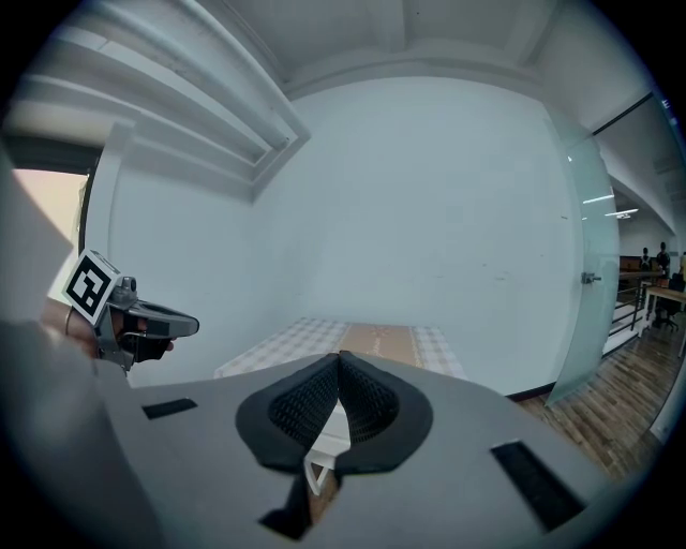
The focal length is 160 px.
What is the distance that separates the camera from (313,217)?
3.232ft

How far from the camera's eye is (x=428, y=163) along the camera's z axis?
2.519ft

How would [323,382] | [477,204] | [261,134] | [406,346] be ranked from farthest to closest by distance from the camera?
[261,134] > [477,204] > [406,346] > [323,382]

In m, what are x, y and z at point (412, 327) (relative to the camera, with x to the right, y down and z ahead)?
(0.352, 0.281, 0.764)

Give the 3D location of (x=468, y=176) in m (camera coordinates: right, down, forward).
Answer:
(0.724, -0.551, 0.709)

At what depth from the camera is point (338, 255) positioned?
0.96 metres

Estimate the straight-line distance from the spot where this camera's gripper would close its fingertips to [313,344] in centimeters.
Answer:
60.4

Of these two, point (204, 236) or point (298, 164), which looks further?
point (298, 164)

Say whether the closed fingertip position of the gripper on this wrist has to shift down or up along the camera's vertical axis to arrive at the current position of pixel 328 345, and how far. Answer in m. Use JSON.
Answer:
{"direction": "down", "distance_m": 0.251}

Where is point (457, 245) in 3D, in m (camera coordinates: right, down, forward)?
(0.625, -0.149, 0.773)

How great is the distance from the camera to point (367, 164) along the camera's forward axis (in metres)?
0.86

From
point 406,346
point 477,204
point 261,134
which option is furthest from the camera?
point 261,134

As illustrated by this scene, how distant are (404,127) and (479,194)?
1.999 ft

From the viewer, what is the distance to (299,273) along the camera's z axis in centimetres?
104.2

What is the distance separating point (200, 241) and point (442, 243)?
137.6 cm

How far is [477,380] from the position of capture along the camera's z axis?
744 millimetres

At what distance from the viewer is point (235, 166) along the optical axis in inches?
37.11

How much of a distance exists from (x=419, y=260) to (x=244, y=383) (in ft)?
2.99

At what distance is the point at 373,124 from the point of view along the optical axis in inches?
32.13

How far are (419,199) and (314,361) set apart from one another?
37.67 inches

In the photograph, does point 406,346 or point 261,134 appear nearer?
point 406,346

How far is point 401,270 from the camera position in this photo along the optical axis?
867 millimetres

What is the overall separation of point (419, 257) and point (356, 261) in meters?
0.35

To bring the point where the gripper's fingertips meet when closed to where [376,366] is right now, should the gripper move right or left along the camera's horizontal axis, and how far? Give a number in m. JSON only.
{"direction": "right", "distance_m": 0.027}

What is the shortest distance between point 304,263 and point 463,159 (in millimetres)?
1173

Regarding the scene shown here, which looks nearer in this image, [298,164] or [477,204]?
[477,204]

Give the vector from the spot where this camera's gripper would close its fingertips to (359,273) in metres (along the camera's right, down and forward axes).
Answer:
(0.105, -0.044, 0.826)
